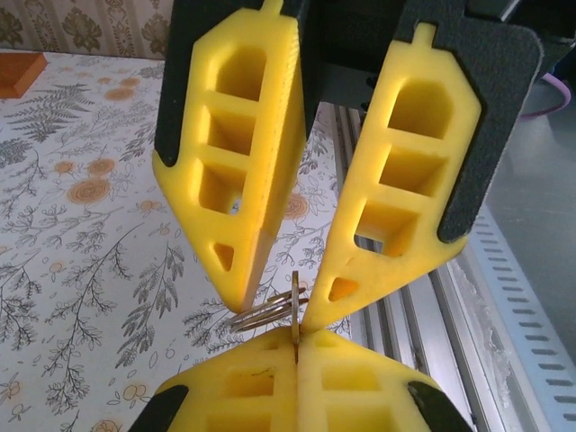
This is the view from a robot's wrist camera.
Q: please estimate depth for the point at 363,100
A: I'd say 119 mm.
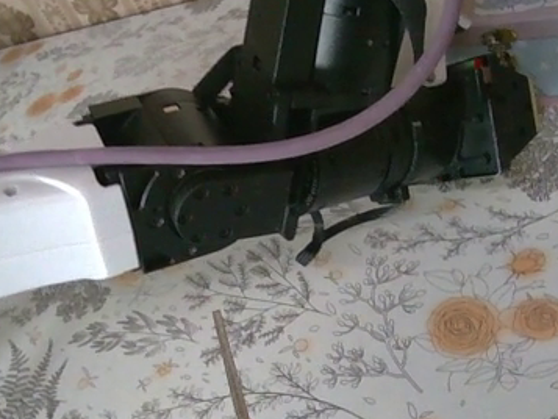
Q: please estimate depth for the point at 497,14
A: I'd say 405 mm.
